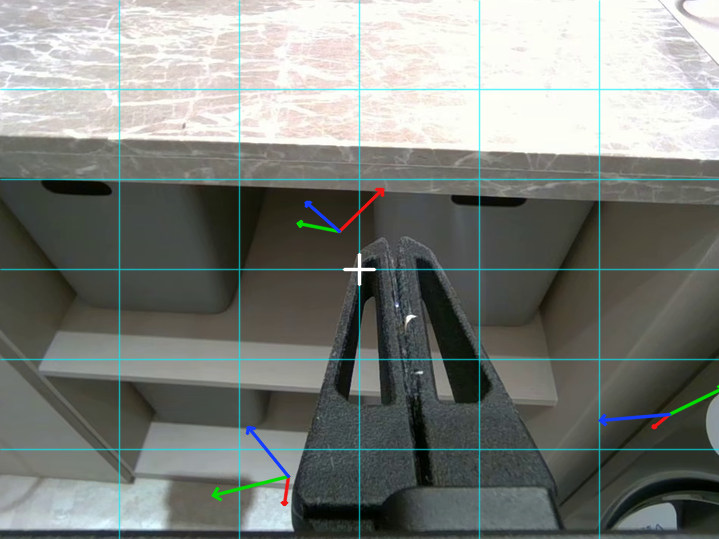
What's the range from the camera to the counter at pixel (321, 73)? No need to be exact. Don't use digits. Three hundred sixty-six millimetres
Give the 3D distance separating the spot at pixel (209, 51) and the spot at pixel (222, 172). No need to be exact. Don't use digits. One hundred thirty-three millimetres
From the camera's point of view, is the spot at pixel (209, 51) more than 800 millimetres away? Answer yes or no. No
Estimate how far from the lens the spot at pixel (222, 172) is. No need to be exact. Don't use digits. Three hundred twenty-six millimetres
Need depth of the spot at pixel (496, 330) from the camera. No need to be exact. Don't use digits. Seven hundred fifteen millimetres
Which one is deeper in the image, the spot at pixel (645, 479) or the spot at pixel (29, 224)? The spot at pixel (29, 224)
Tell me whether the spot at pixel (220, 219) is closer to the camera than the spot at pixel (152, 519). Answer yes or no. Yes
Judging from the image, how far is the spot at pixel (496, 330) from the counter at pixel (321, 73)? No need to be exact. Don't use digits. Four hundred seventy-eight millimetres
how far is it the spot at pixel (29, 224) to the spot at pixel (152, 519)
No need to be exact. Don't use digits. Six hundred forty-six millimetres
